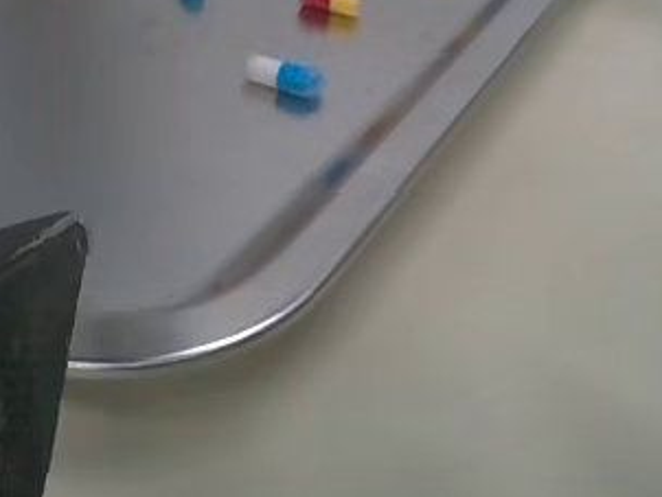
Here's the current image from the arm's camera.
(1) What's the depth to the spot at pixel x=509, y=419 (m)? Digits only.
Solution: 0.168
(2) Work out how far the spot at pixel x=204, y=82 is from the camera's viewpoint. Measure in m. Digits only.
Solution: 0.230
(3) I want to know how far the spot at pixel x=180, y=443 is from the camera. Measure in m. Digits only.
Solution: 0.158
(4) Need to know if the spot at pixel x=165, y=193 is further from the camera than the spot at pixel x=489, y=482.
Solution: Yes
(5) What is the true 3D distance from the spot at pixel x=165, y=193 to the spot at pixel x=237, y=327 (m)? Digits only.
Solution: 0.065
